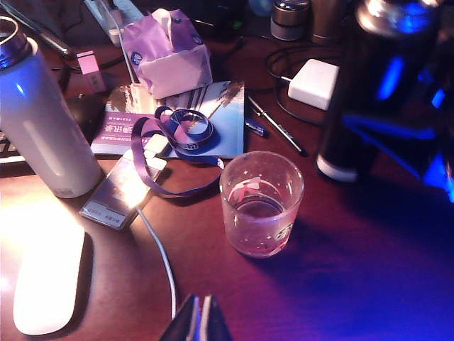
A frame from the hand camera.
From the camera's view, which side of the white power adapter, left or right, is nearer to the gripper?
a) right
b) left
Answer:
b
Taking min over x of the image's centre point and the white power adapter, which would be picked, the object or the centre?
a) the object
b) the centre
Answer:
b
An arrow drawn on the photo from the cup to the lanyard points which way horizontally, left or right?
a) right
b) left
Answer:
b
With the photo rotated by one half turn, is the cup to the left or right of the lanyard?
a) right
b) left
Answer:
b
